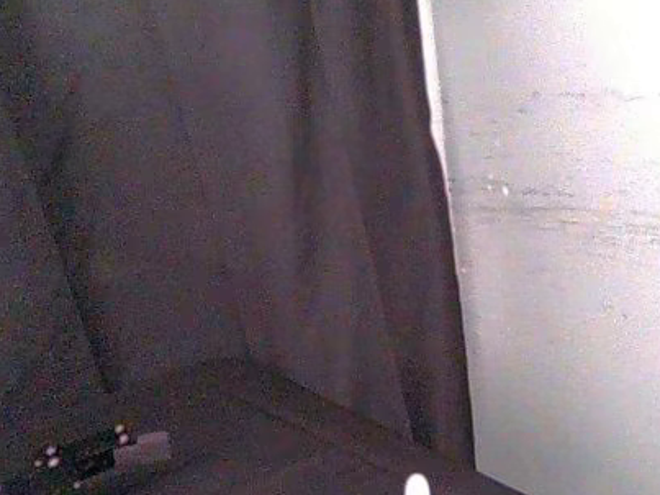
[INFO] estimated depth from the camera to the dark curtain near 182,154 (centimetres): 82.1
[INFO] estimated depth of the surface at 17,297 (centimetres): 75.8
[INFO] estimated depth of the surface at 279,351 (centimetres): 91.4
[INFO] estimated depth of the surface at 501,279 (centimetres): 85.1
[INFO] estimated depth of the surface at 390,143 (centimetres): 86.0
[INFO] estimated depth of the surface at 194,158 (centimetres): 83.1
